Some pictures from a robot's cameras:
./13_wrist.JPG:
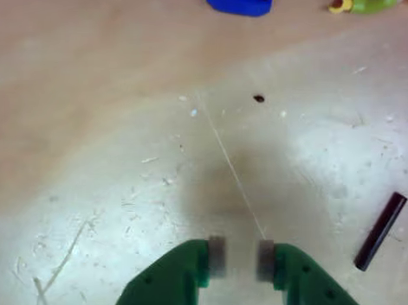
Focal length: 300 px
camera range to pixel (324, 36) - 13.6 cm.
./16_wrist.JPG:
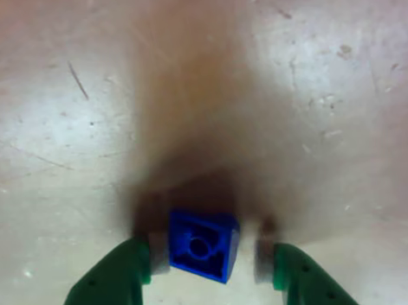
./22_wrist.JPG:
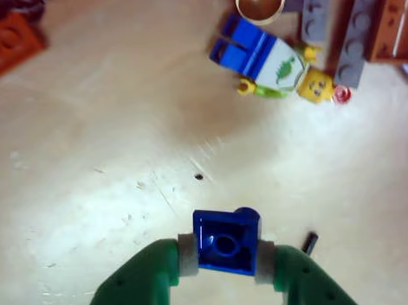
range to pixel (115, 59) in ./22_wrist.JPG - 16.6 cm.
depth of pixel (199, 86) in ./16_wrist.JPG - 10.6 cm.
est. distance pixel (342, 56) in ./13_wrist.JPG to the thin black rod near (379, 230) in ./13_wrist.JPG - 8.2 cm.
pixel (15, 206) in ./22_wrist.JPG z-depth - 18.6 cm.
